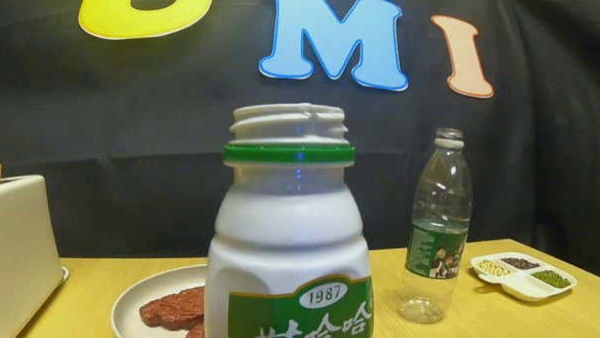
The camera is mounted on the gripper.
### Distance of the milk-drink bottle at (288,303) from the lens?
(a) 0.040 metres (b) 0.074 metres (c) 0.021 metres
(b)

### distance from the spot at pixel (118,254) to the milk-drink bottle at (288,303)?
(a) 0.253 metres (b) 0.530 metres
(b)

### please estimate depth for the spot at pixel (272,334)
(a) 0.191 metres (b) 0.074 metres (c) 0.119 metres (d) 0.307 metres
(b)

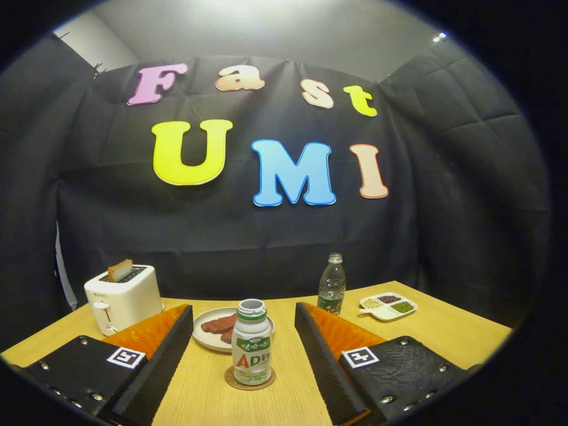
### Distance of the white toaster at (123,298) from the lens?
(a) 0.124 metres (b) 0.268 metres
(b)

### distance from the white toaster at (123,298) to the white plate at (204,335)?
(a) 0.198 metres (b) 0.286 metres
(a)

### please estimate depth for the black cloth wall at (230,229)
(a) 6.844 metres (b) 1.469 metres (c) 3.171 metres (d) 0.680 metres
(d)

